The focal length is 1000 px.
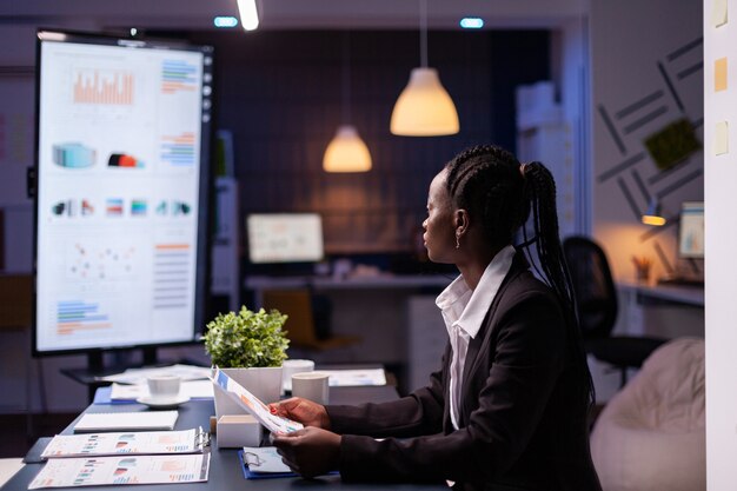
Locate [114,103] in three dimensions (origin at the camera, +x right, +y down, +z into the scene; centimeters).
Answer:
(-84, -47, 332)

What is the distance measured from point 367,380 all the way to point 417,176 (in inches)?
271

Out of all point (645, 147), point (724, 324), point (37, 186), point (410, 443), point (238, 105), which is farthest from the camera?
point (238, 105)

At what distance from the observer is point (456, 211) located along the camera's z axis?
79.5 inches

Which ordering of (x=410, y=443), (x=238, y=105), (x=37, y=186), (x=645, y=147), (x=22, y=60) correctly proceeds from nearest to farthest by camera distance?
(x=410, y=443) → (x=37, y=186) → (x=22, y=60) → (x=645, y=147) → (x=238, y=105)

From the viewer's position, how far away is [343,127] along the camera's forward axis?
8.58 meters

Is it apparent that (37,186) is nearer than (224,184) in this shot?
Yes

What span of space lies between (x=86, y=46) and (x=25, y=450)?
7.09 feet

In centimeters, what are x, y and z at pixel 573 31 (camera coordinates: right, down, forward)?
(153, -160, 747)

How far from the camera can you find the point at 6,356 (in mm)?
5242

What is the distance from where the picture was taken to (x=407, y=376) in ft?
25.8

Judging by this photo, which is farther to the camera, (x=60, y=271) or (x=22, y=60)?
(x=22, y=60)

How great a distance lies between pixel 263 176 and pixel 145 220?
6261 millimetres

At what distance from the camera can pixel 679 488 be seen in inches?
156

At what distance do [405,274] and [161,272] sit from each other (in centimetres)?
470

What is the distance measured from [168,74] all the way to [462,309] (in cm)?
171

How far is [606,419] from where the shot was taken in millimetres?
4406

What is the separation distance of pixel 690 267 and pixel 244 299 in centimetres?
397

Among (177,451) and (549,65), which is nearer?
(177,451)

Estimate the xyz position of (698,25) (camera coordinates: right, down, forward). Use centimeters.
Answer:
(224, -149, 679)

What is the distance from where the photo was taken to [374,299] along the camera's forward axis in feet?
26.9

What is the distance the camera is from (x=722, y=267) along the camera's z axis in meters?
2.49

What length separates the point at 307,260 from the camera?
8.27 metres
